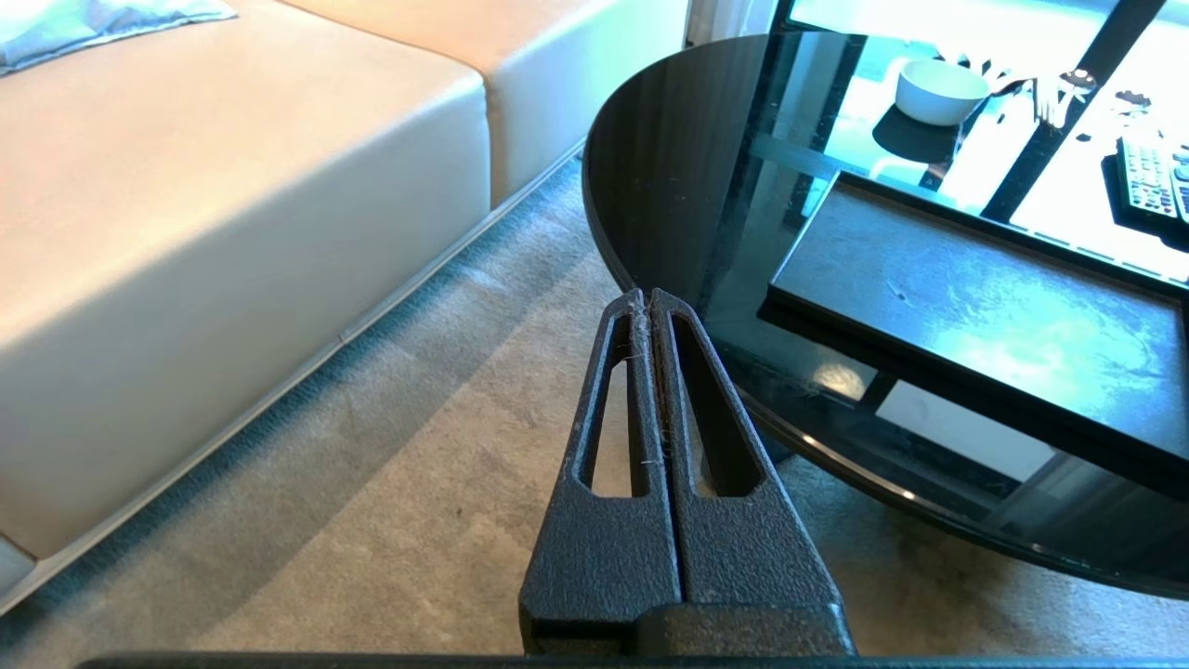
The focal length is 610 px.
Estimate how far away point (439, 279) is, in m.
1.234
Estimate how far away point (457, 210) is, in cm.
103.0
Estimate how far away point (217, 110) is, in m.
0.752
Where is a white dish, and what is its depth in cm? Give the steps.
Location: (943, 89)
Edges: (898, 82), (977, 104)
Span in pixels = sqrt((977 - 898)^2 + (104 - 82)^2) = 82 px
Physical span: about 10.3 cm
Distance = focal length * physical span / span in pixels = 610 * 10.3 / 82 = 76.6 cm
